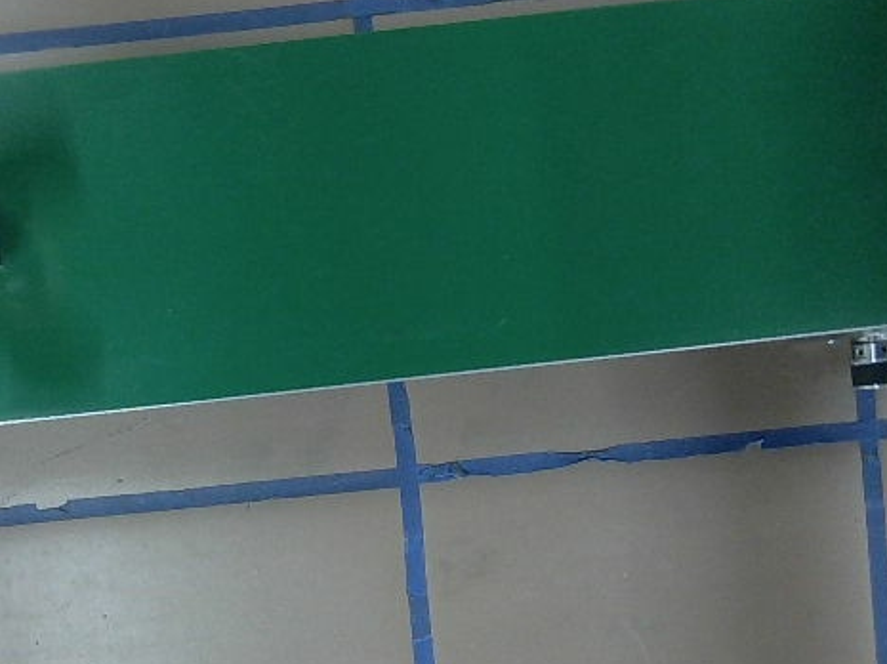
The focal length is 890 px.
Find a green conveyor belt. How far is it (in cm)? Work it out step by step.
Pixel: (704, 172)
Opposite edges: (315, 41), (352, 383)
Span in the image = √((352 − 315)² + (383 − 41)²) = 344 px
Physical span ≈ 14.8 cm
Depth = focal length × physical span ÷ span in the image = 890 × 14.8 ÷ 344 = 38.3 cm
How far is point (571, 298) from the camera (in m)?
0.38
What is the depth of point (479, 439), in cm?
45.4
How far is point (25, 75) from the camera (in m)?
0.38
